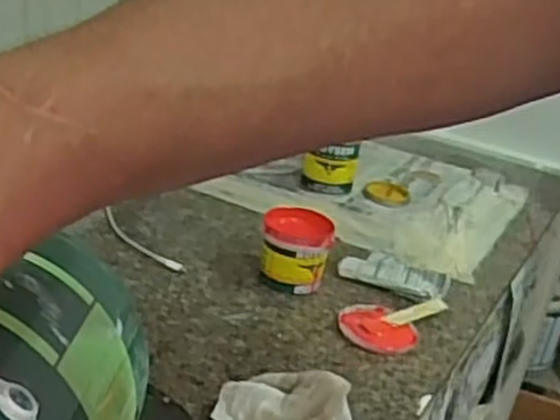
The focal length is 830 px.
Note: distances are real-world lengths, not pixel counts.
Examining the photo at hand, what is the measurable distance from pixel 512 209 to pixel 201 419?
0.699 meters

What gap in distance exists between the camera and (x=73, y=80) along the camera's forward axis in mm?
204

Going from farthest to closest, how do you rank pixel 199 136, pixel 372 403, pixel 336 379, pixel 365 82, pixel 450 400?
pixel 450 400 → pixel 372 403 → pixel 336 379 → pixel 365 82 → pixel 199 136

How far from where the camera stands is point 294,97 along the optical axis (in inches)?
9.43

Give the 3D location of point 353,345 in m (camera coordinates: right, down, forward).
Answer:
(0.073, 0.136, 0.836)

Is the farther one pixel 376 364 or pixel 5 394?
pixel 376 364

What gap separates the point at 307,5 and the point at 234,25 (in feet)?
0.076

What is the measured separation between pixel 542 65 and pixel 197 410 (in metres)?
0.495

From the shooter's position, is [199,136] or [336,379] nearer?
[199,136]

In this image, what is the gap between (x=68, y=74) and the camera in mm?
204

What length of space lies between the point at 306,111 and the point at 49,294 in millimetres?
168

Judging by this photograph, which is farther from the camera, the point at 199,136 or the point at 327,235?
the point at 327,235

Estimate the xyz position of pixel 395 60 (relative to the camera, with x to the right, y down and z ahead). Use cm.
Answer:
(3.4, -4.4, 25.0)

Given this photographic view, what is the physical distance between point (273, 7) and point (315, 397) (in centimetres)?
47.7

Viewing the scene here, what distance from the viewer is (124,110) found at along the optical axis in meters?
0.208

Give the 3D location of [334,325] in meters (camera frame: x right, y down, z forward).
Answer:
(0.056, 0.121, 0.876)

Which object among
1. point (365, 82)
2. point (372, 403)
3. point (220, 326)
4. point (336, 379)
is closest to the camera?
point (365, 82)

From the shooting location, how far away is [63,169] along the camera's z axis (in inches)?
7.88

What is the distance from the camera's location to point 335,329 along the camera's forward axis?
0.865 meters

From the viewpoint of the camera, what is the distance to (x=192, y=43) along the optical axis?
22.2cm

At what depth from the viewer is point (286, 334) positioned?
2.748 feet

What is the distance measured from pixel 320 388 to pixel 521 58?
1.409ft

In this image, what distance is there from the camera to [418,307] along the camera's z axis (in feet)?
3.004
